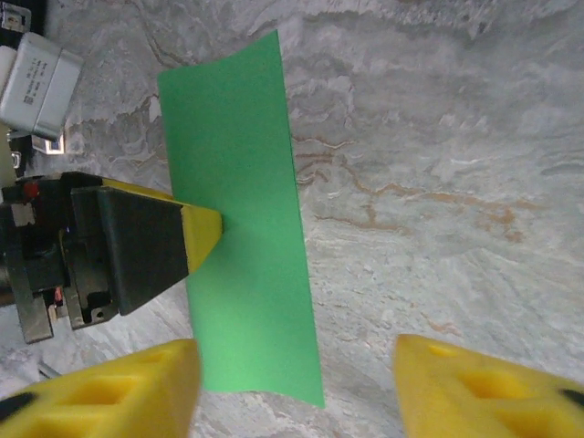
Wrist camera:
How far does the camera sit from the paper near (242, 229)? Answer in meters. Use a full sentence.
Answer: The photo places the paper near (242, 229) at a depth of 0.212 metres.
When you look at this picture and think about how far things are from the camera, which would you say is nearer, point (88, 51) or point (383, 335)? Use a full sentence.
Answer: Depth-wise, of point (88, 51) and point (383, 335), the nearer is point (383, 335).
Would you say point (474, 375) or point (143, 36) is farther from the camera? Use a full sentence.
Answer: Ranking point (474, 375) and point (143, 36) by depth, the farther comes out as point (143, 36).
